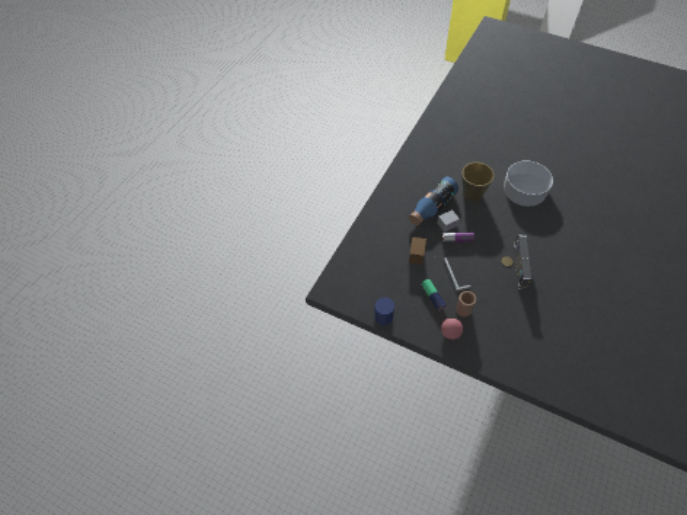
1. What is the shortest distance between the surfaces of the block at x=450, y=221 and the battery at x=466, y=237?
Around 1.3 cm.
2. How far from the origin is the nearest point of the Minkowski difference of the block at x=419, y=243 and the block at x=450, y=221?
Around 6.8 cm.
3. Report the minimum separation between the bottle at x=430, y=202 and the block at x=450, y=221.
Around 1.3 cm.
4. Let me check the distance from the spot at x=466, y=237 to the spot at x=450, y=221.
Around 5.3 cm.
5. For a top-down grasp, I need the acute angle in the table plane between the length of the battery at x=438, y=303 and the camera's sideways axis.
Around 66 degrees.
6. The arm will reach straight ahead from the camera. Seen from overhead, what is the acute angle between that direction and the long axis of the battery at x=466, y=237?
Around 88 degrees.
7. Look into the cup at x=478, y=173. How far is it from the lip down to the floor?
Around 6.9 cm.
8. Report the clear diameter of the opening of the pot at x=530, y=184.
Around 10.6 cm.
